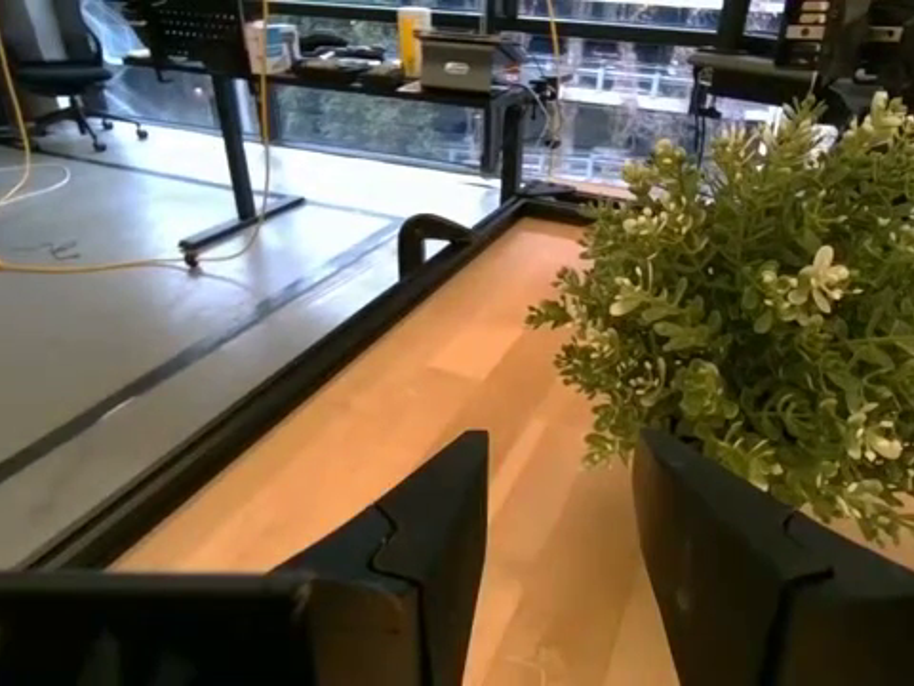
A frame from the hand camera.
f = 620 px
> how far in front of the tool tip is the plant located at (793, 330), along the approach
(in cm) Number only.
9.6
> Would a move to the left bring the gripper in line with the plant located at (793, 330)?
no
